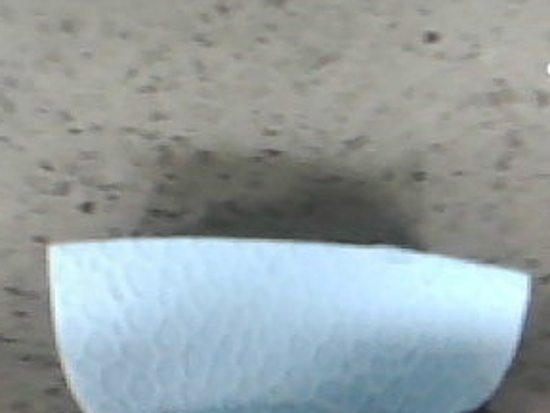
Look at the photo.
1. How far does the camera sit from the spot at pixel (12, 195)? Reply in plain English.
Roughly 17.4 cm.
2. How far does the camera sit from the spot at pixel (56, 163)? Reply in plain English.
Roughly 17.6 cm.
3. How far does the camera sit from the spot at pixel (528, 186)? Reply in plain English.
Roughly 18.2 cm.
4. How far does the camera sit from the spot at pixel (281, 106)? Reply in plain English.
Roughly 18.0 cm.
